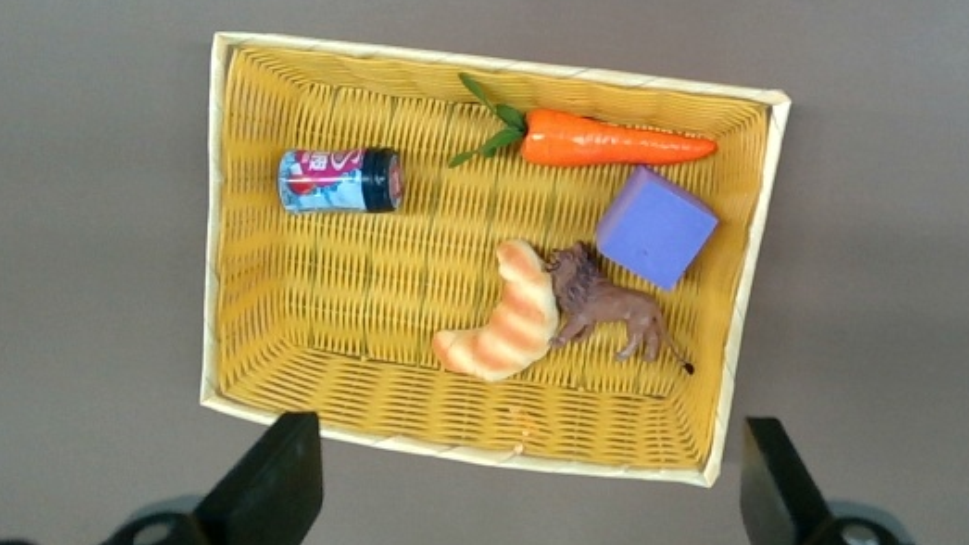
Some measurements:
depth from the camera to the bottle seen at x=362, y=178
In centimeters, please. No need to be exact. 50 centimeters.
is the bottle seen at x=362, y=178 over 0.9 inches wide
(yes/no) Yes.
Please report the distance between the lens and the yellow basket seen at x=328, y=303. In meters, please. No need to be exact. 0.57 meters.
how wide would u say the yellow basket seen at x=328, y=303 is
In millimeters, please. 382 millimeters.
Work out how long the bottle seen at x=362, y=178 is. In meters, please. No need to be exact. 0.09 meters.
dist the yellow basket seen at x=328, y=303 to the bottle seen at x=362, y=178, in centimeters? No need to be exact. 13 centimeters.
